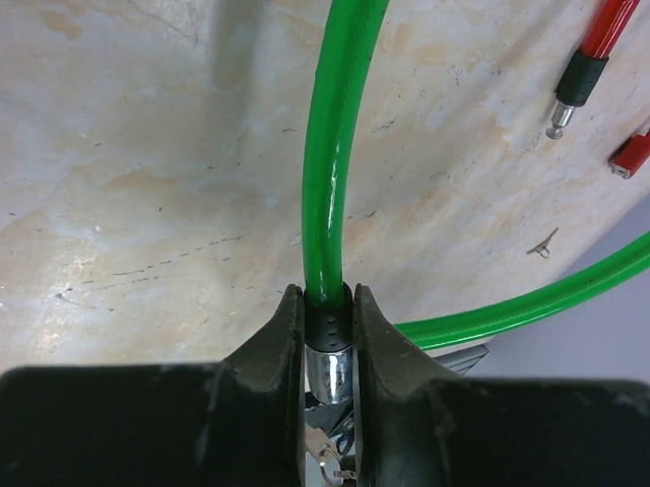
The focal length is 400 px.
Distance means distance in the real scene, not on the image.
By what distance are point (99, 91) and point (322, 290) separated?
81 millimetres

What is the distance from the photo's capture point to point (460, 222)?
10.99 inches

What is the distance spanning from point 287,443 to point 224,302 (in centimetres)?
13.8

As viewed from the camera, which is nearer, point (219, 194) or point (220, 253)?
point (219, 194)

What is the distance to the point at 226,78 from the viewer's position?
11.6cm

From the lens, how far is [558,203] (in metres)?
0.370

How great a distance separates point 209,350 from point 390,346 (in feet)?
0.504

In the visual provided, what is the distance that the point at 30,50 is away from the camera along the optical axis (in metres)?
0.087

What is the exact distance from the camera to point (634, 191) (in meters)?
0.516

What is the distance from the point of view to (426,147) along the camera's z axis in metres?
0.194

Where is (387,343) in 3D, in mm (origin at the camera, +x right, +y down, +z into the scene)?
(13, 23, 90)

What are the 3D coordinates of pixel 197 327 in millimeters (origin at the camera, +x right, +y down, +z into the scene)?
(-65, 41, 195)

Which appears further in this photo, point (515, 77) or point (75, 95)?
point (515, 77)

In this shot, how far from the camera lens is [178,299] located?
172 millimetres

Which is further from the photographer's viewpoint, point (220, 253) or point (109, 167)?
point (220, 253)

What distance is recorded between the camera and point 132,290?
0.506 ft

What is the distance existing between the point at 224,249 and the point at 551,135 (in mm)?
203

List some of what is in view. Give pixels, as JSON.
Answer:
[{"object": "green cable lock", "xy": [323, 183]}]
